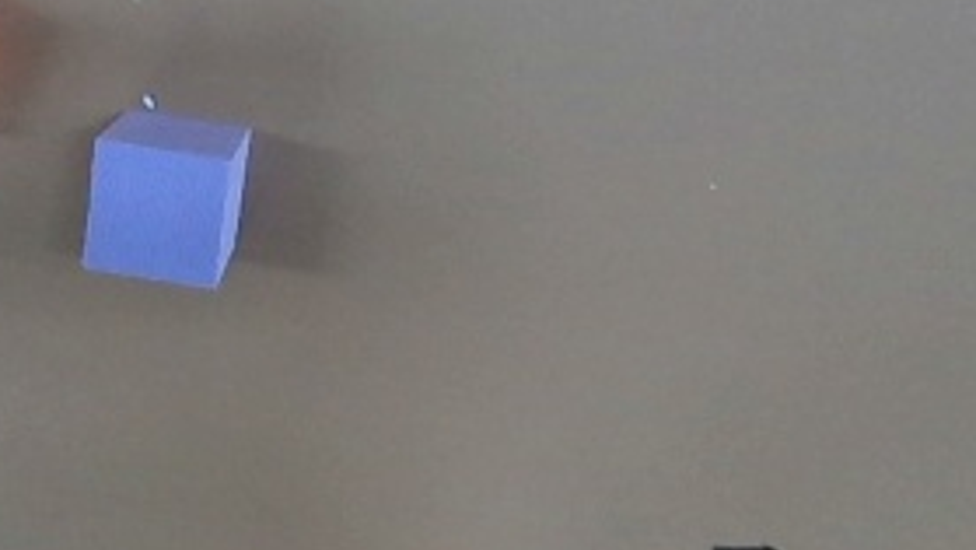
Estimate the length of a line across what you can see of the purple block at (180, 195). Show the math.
Actual span ≈ 6.8 cm
Opposite edges: (87, 180), (242, 206)
Apparent span = sqrt((242 - 87)^2 + (206 - 180)^2) = 157 px
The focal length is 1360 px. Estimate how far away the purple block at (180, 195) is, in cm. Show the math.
Distance = focal length * actual span / apparent span = 1360 * 6.8 / 157 = 58.9 cm
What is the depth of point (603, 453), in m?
0.667
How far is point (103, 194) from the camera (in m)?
0.586
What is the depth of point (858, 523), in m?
0.670
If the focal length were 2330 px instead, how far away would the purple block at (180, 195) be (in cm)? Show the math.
Distance = focal length * actual span / apparent span = 2330 * 6.8 / 157 = 100.9 cm
